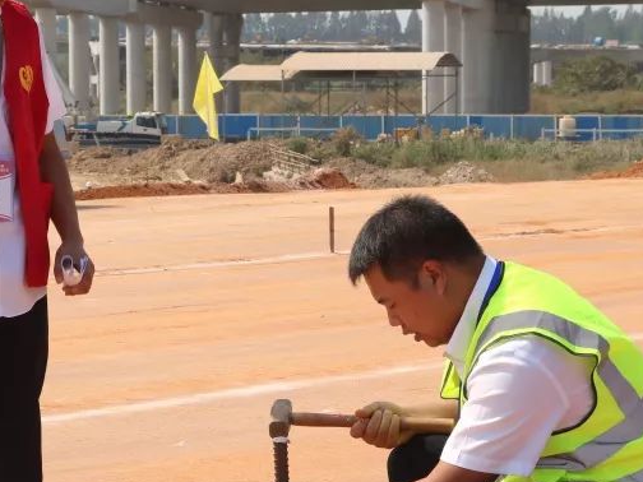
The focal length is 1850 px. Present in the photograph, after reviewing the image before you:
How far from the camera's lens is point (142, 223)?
2014cm

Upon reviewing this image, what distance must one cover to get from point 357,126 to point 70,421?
52.0 m

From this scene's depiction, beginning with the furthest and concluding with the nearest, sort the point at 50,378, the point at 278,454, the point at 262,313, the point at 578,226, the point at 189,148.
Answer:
the point at 189,148 > the point at 578,226 > the point at 262,313 > the point at 50,378 > the point at 278,454

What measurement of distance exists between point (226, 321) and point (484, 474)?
8342 millimetres

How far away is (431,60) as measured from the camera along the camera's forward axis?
61.7 m

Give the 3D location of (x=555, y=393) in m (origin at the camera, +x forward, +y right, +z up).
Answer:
(4.37, 0.55, -0.36)

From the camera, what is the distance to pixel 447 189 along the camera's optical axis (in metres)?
25.3

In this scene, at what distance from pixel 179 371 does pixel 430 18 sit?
61.9m

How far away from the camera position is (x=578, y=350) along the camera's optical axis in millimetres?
4397

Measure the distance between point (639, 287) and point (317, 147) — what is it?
3401 centimetres

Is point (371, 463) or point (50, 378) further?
point (50, 378)

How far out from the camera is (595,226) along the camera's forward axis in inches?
766

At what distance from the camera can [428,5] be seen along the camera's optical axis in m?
71.3

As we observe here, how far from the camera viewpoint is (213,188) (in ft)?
95.0

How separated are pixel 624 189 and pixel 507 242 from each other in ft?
25.2

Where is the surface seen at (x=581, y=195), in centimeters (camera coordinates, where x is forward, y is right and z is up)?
(2379, 330, 57)

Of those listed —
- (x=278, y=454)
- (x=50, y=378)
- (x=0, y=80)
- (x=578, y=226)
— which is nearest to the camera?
(x=278, y=454)

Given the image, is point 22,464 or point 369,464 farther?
point 369,464

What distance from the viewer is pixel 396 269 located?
444cm

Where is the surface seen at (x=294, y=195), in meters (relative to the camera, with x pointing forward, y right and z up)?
(25.79, -0.38, 0.63)

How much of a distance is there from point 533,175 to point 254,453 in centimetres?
2817

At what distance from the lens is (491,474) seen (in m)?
4.38

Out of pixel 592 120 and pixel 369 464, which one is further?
pixel 592 120
